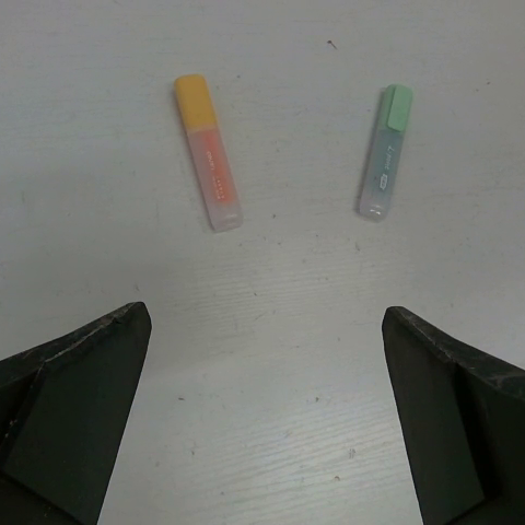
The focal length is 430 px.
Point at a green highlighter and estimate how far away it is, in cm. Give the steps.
Location: (386, 148)
Opposite edges: (371, 149), (399, 155)
Size in pixels = √((399 - 371)² + (155 - 149)²) = 29 px
Actual size ≈ 2.3 cm
Depth = focal length × actual size / size in pixels = 430 × 2.3 / 29 = 34.1 cm
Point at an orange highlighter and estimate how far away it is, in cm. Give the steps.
Location: (194, 98)
Opposite edges: (187, 76), (229, 229)
Size in pixels = √((229 - 187)² + (229 - 76)²) = 159 px
Actual size ≈ 11.6 cm
Depth = focal length × actual size / size in pixels = 430 × 11.6 / 159 = 31.4 cm
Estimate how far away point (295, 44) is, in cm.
35.7
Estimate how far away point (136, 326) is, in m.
0.137
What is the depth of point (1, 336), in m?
0.273
